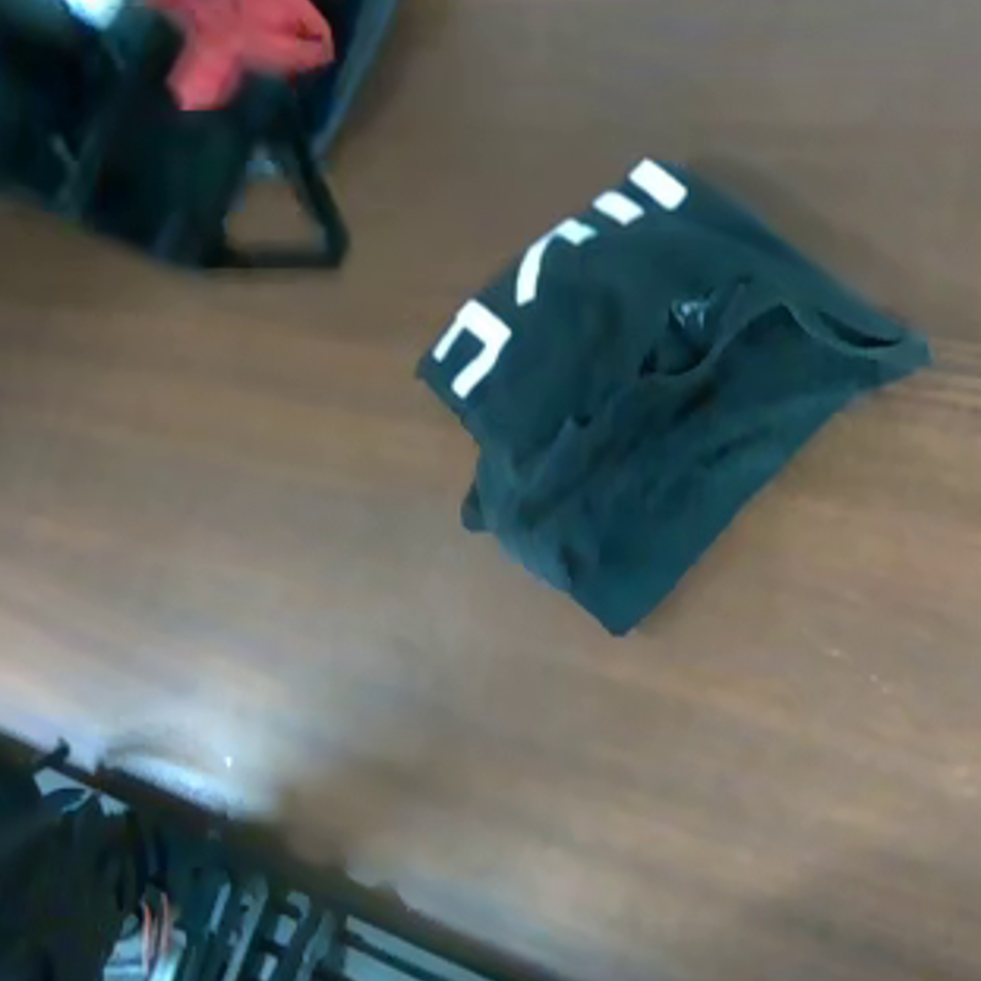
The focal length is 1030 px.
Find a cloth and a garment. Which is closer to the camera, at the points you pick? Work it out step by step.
Cloth: at (260, 33), depth ≈ 72.0 cm
Garment: at (657, 351), depth ≈ 52.0 cm
Compare the depths: 52.0 < 72.0
Answer: garment
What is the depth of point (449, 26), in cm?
76.2
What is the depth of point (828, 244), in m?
0.567
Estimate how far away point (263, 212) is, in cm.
75.8
